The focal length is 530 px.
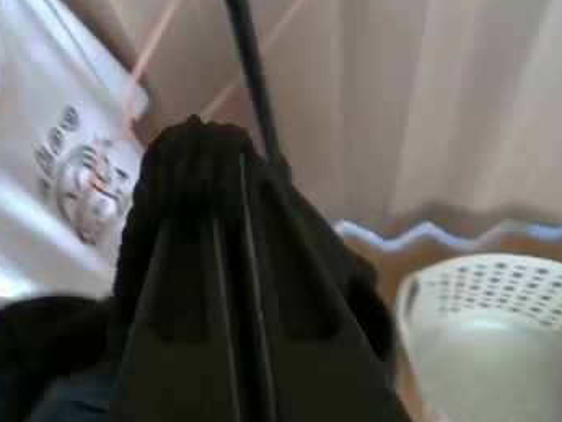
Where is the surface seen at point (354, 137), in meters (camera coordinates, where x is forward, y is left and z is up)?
(1.084, -0.139, 0.145)

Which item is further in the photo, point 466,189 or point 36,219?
point 466,189

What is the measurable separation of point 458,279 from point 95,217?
0.773 m

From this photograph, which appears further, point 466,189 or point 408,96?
point 466,189

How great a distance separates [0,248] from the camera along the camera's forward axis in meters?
0.589

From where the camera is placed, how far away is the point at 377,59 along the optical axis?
87.8cm

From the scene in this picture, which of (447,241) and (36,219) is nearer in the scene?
(36,219)

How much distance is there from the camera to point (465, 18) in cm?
79.9

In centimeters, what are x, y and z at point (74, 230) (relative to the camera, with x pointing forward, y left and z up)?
(74.4, 30.3, -2.9)

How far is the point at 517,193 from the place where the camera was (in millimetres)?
1253

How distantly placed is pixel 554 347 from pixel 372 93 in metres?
0.708

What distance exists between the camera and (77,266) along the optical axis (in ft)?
2.377

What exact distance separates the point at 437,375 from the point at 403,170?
465mm

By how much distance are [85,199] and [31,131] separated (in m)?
0.165

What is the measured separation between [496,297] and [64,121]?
0.994 metres

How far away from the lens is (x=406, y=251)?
148.2 cm

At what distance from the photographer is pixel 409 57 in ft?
2.866

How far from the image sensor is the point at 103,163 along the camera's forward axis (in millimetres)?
753

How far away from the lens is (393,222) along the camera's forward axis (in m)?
1.408

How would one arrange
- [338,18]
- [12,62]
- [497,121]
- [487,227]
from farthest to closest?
1. [487,227]
2. [497,121]
3. [338,18]
4. [12,62]

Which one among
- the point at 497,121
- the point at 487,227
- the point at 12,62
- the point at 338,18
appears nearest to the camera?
the point at 12,62

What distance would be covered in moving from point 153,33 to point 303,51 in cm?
23.9

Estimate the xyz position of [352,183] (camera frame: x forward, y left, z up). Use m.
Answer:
(1.254, -0.157, 0.064)
